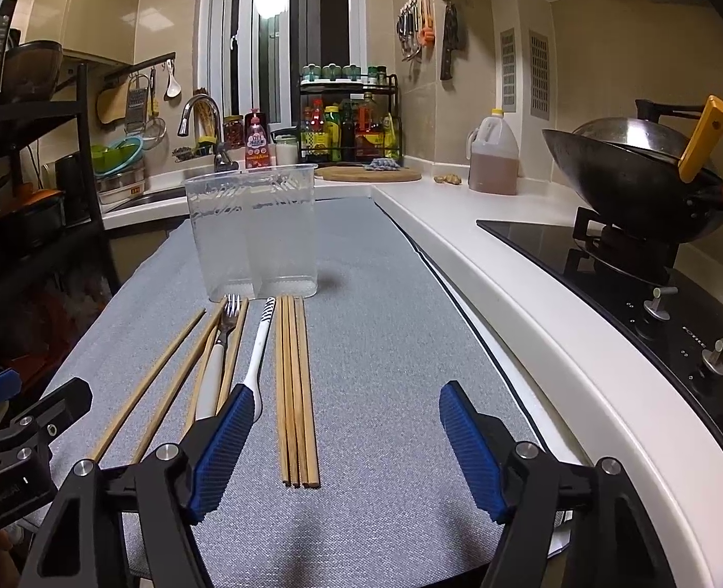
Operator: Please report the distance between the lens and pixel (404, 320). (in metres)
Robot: From where the picture was taken, pixel (404, 320) is about 0.328 m away.
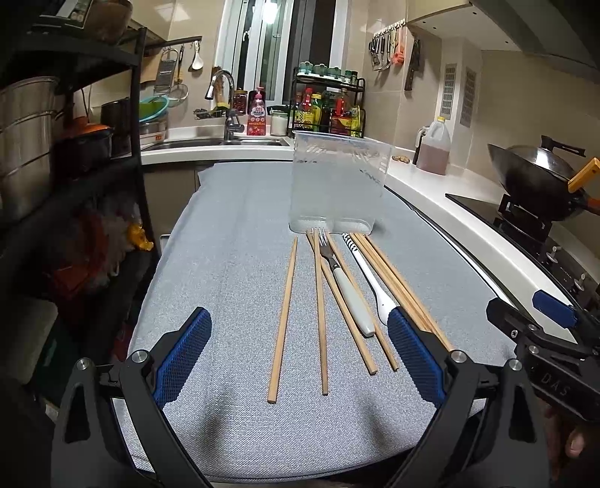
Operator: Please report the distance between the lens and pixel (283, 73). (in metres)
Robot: From where the picture was taken, pixel (283, 73) is about 1.112 m away.
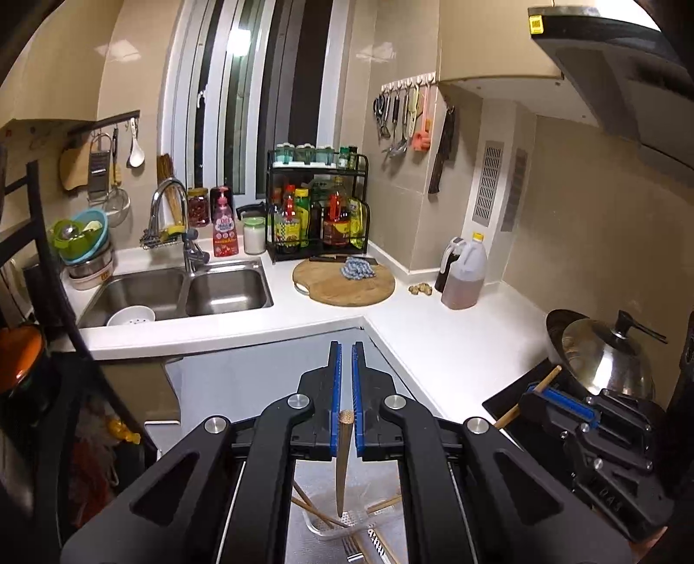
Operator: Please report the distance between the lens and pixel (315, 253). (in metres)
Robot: From where the picture was taken, pixel (315, 253) is about 1.047 m away.
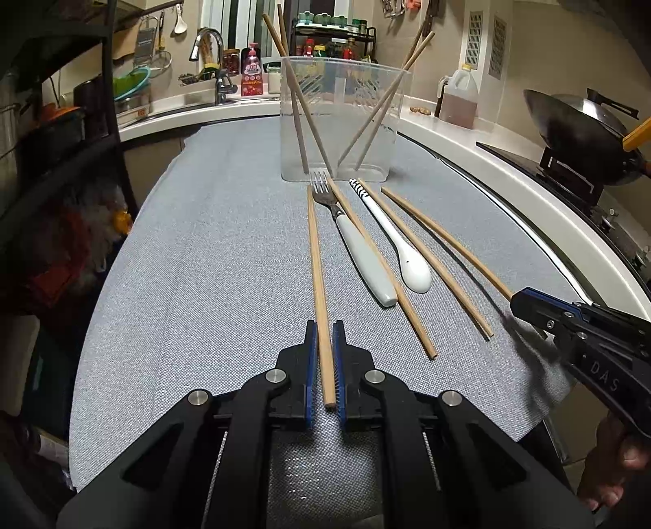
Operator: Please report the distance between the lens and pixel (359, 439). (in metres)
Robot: From where the picture was taken, pixel (359, 439) is about 0.095 m away.
